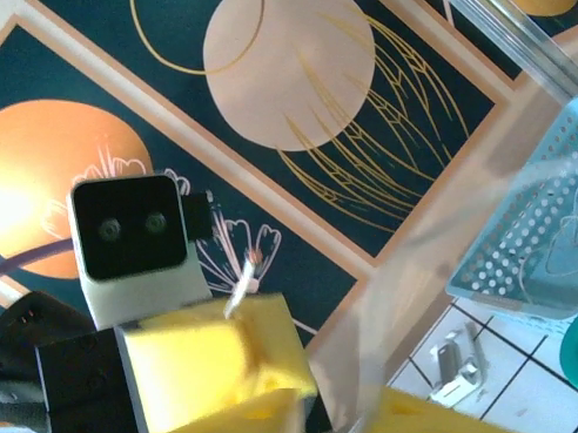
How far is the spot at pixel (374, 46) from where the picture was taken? 69.8 centimeters
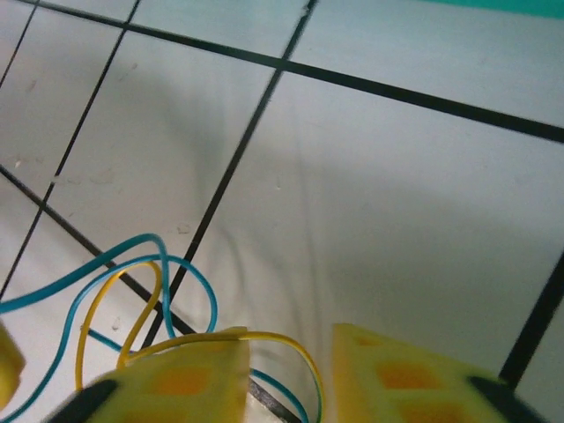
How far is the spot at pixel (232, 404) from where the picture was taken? 6.8 centimeters
